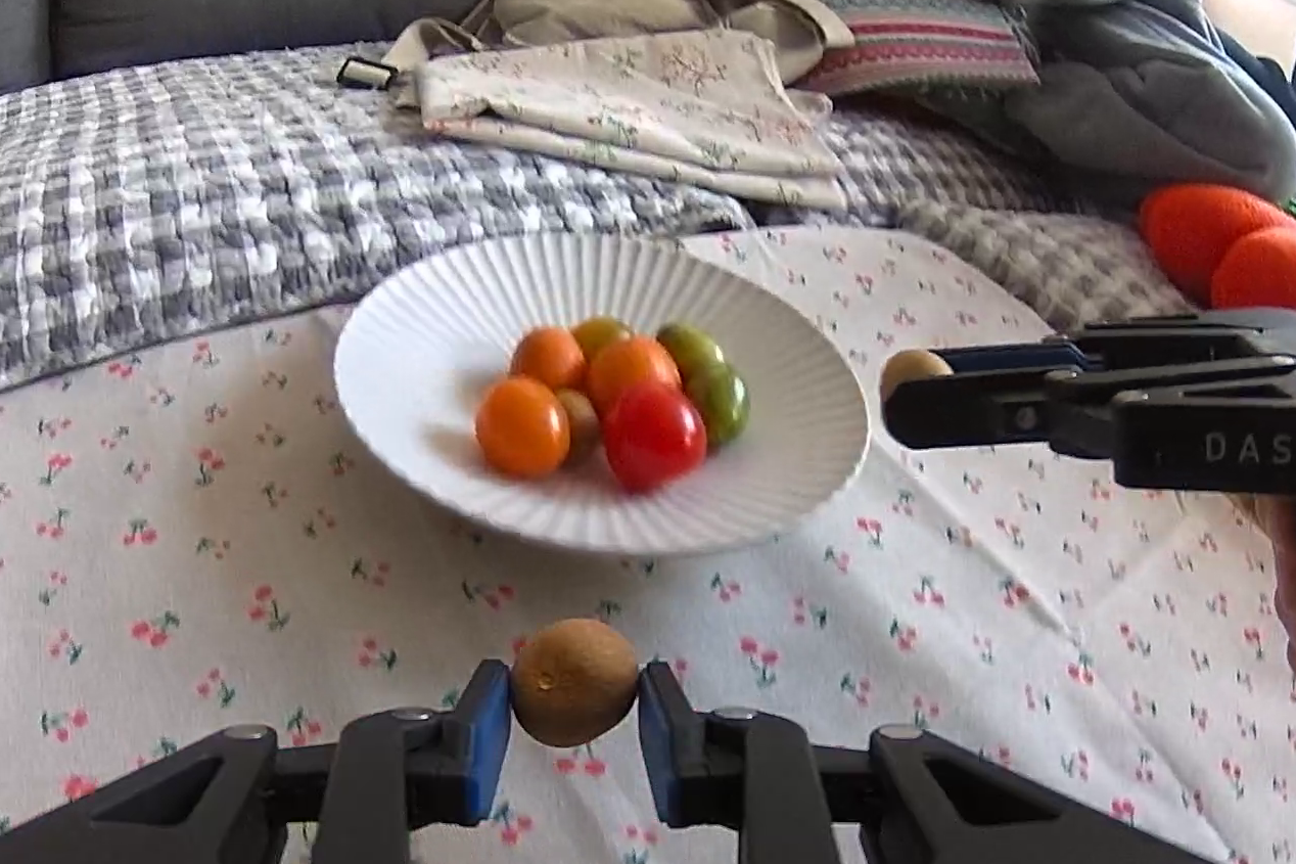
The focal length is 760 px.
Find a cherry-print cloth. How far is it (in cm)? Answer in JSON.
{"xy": [83, 572], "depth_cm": 23.9}
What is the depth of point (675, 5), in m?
0.612
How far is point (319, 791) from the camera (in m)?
0.089
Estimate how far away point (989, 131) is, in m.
0.638
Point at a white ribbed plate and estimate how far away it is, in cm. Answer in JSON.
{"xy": [429, 340], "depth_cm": 31.8}
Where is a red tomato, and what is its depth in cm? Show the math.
Location: (656, 428)
Opposite edges: (631, 385), (673, 480)
Apparent size = sqrt((673 - 631)**2 + (480 - 385)**2) = 104 px
Actual size ~ 3.7 cm
Depth = focal length * actual size / apparent size = 760 * 3.7 / 104 = 27.0 cm
